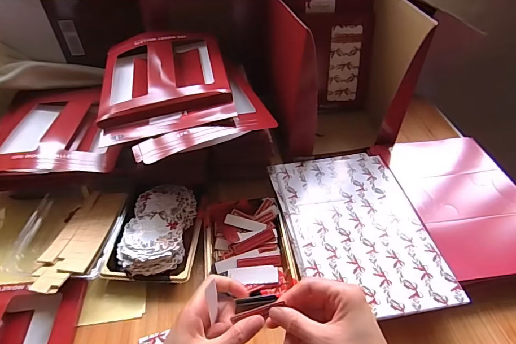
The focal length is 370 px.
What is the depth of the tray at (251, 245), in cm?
50.5
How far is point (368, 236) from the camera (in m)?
0.51
